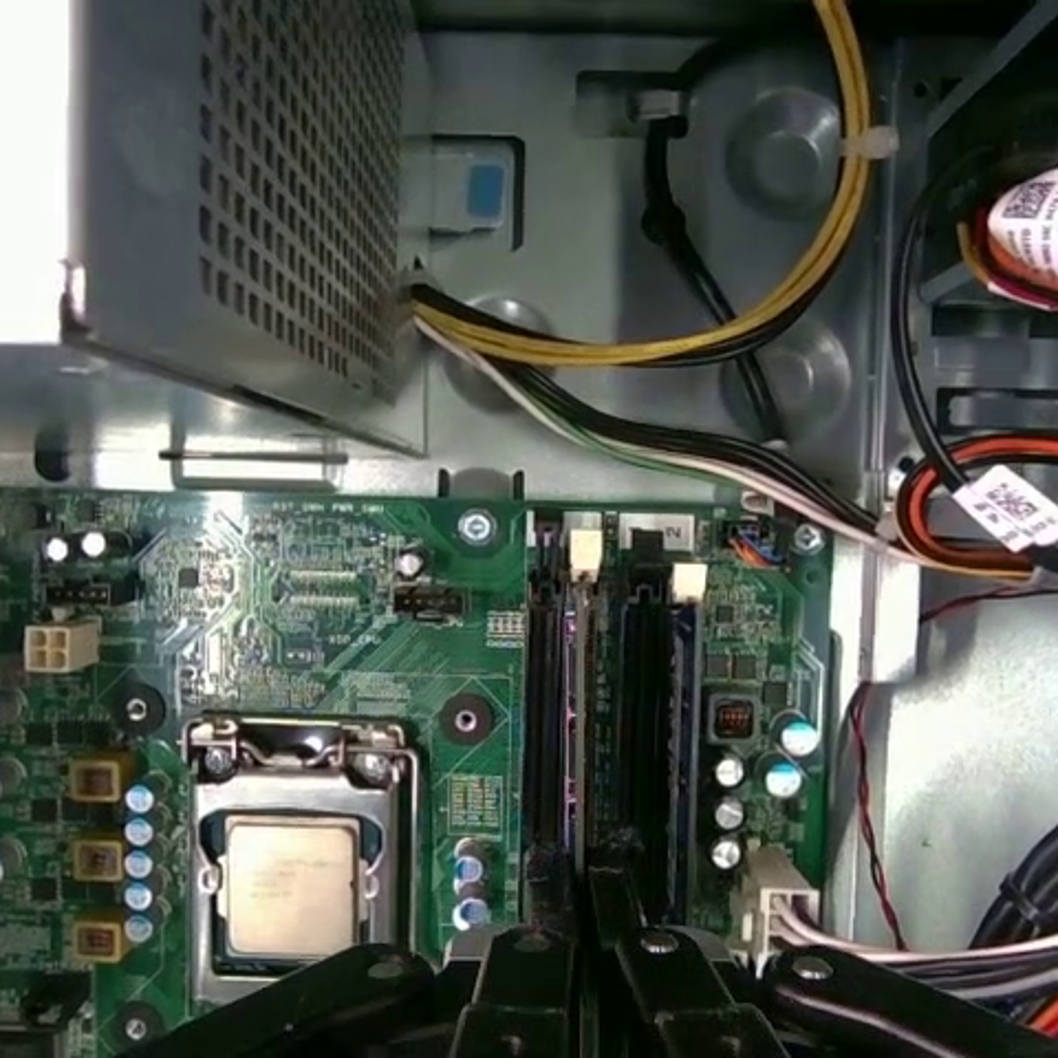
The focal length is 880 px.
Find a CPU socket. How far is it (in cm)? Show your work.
Position in the image: (303, 827)
Endpoints: (192, 859), (412, 851)
Size in the image = √((412 - 192)² + (859 - 851)²) = 220 px
Real size ≈ 4.9 cm
Distance = focal length · real size / size in the image = 880 · 4.9 / 220 = 19.6 cm
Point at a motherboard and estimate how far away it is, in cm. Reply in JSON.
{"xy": [166, 748], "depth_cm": 19.7}
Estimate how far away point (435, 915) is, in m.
0.197
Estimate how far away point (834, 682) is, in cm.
20.2
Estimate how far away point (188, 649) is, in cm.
19.7
